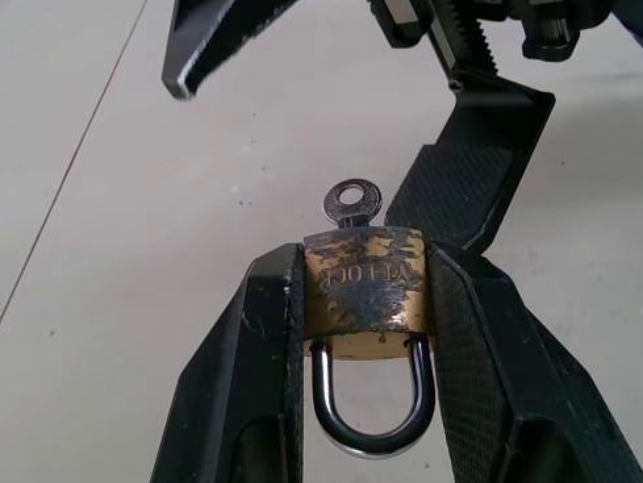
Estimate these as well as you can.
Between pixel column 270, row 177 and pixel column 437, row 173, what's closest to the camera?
pixel column 437, row 173
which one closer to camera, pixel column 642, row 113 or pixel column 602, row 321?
pixel column 602, row 321
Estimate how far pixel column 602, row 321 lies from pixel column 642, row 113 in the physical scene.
~6.5in
